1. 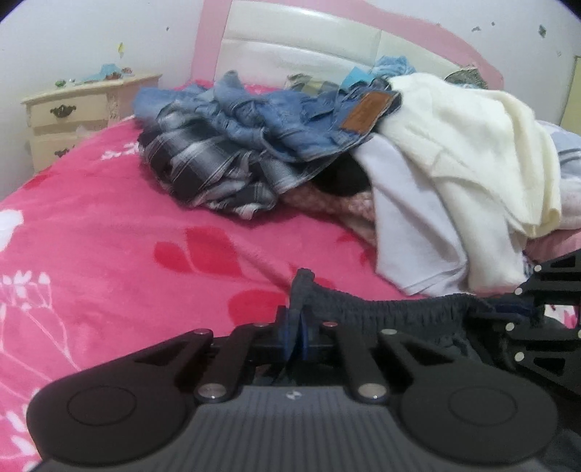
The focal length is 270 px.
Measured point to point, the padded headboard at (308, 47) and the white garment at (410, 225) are 106.4 cm apart.
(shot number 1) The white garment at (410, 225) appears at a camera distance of 25.0 cm.
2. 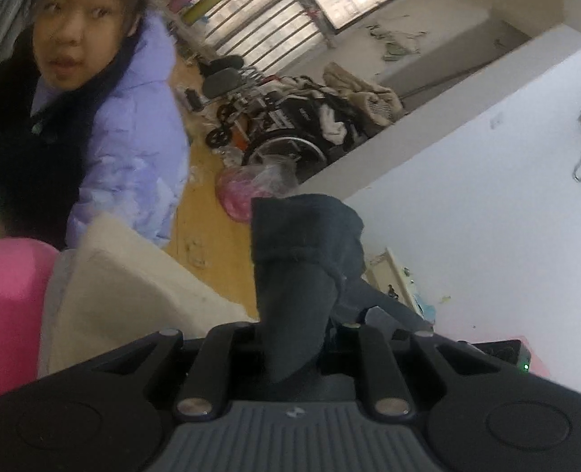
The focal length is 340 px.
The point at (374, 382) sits 7.0 cm from the camera.
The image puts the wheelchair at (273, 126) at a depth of 183.4 cm.
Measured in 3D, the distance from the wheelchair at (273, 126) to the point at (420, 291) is 131.4 cm.
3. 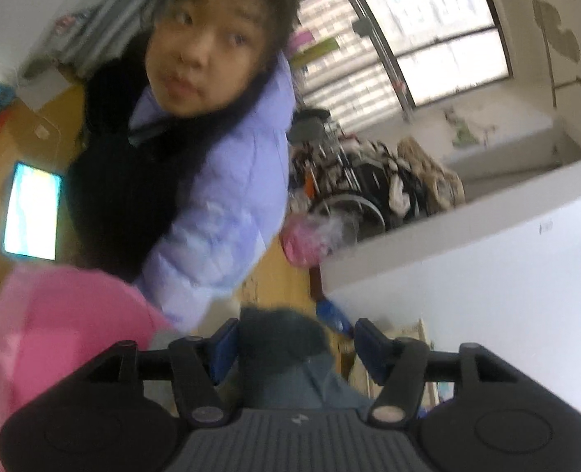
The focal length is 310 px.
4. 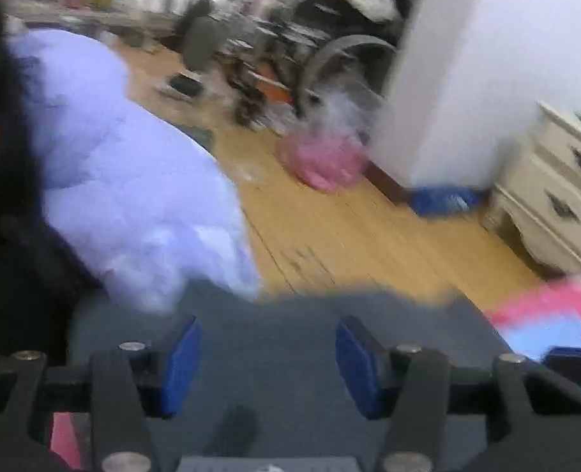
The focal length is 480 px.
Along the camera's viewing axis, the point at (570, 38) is 145.6 cm out.
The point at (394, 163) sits 176.2 cm from the camera.
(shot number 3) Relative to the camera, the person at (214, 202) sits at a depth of 37.5 cm.
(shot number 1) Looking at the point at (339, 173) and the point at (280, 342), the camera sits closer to the point at (280, 342).
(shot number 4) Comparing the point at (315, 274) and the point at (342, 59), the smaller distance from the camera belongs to the point at (315, 274).
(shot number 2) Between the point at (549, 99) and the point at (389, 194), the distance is 112.4 cm.
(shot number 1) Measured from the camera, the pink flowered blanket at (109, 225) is 22.9 cm away.
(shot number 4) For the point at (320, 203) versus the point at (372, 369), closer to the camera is the point at (372, 369).
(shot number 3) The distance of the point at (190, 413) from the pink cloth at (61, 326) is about 14.7 cm.
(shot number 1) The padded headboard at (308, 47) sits 91.3 cm from the camera.
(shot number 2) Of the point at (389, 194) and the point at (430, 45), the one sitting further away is the point at (430, 45).
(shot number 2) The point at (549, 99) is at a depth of 134.4 cm.
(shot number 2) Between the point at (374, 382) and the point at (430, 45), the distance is 278.8 cm.
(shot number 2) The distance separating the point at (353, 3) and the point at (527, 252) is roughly 241.9 cm.
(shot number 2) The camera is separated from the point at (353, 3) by 239.6 cm.
